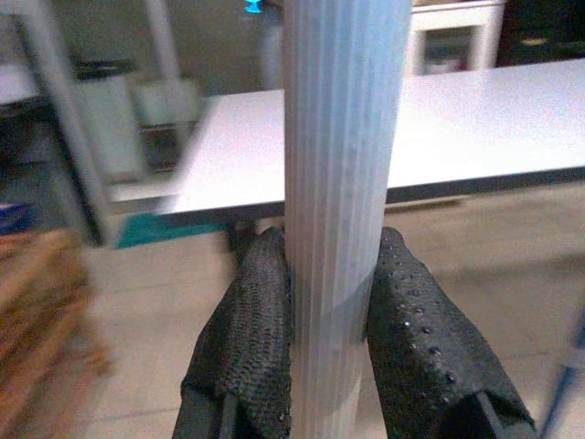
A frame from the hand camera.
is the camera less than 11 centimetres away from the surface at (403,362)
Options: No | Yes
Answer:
Yes
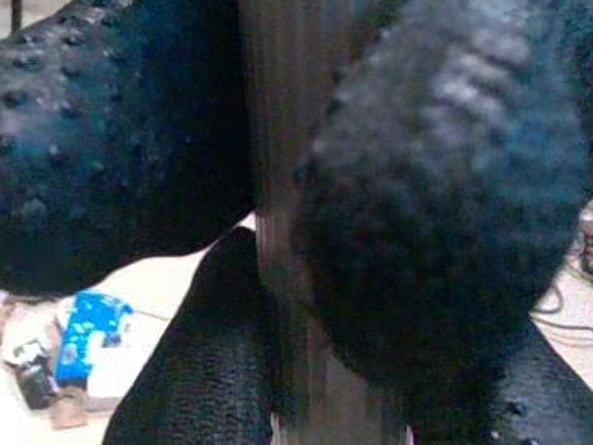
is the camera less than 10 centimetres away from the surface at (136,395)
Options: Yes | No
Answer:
Yes
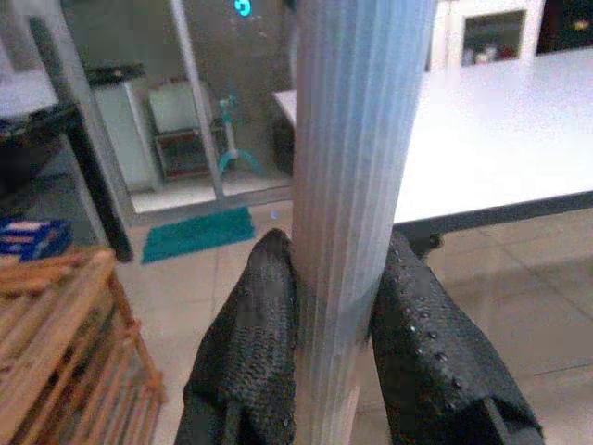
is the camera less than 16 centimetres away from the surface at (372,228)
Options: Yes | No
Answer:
Yes
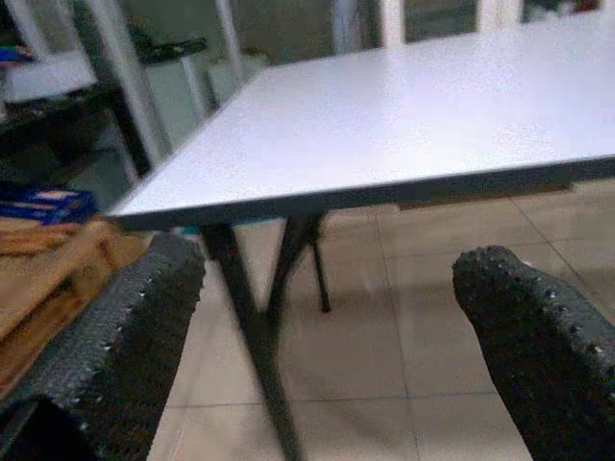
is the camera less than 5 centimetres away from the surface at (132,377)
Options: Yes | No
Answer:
No
